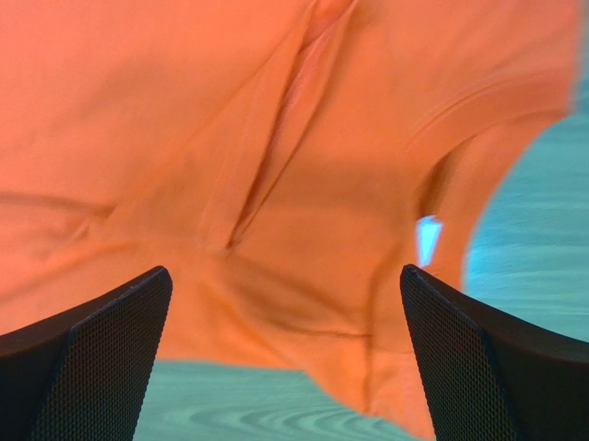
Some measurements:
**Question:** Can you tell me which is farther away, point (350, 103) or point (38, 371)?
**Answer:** point (350, 103)

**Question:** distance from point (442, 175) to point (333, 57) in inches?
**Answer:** 3.4

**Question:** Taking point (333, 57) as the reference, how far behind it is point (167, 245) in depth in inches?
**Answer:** 1.3

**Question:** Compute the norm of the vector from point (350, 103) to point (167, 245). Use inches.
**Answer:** 5.2

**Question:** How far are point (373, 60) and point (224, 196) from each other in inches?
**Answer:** 4.3

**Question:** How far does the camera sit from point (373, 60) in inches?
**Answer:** 8.1

